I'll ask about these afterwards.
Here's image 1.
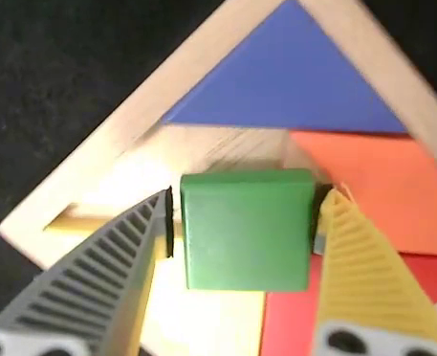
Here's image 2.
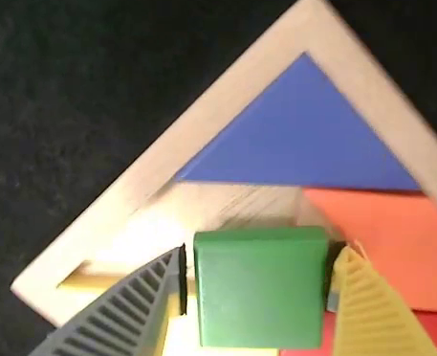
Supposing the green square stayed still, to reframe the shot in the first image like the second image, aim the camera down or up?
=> up
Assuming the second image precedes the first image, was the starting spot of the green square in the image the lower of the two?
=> yes
